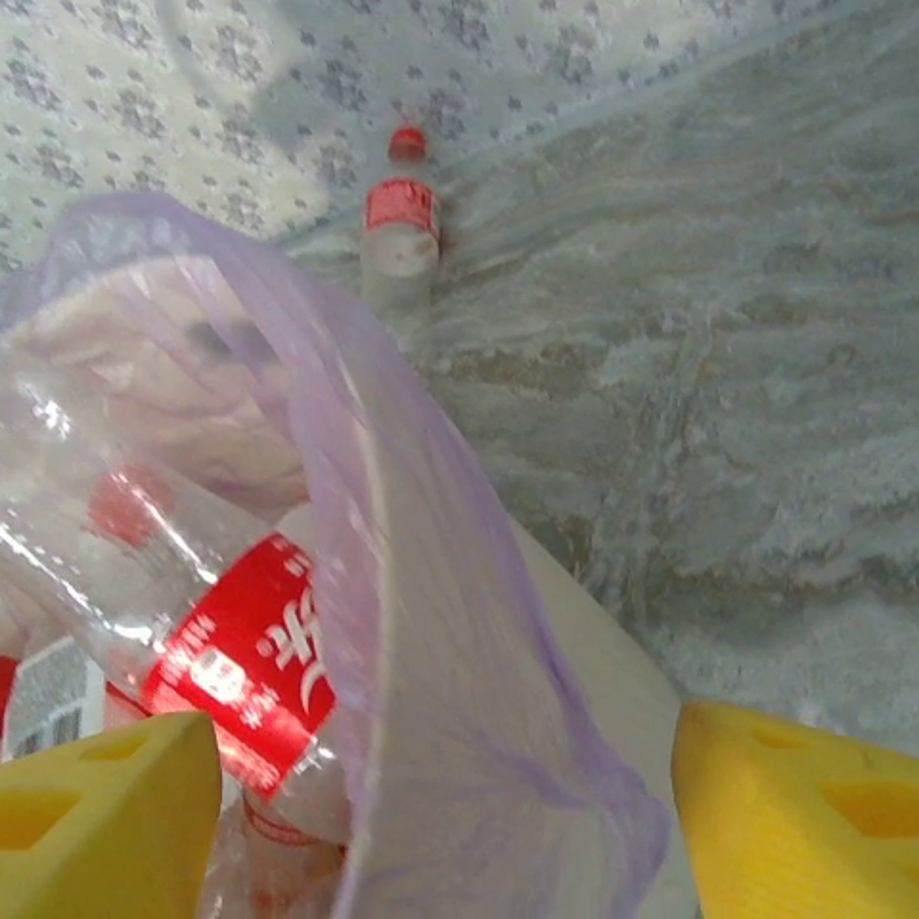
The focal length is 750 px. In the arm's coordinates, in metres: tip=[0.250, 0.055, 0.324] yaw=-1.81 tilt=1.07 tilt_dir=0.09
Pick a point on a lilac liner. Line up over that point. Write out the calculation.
Lilac liner: pixel (456, 653)
Where the gripper would land: (810, 851)
Offset right in the image ≈ -0.012 m
Offset up in the image ≈ 0.020 m
Image right, in the arm's axes = (cos(yaw), sin(yaw)) = (cos(-1.81), sin(-1.81)) = (-0.237, -0.972)
Image up, in the arm's axes = (-sin(yaw), cos(yaw)) = (0.972, -0.237)
Move = offset right × image right + offset up × image up = -0.012 × (-0.237, -0.972) + 0.020 × (0.972, -0.237) = (0.022, 0.007) m
Target = tip + move = (0.250, 0.055) + (0.022, 0.007) = (0.272, 0.062) m
Length of the move = √(0.022² + 0.007²) = 0.023 m
Lined up before moving (within 0.02 m)? 0.023 ≥ 0.02, so no
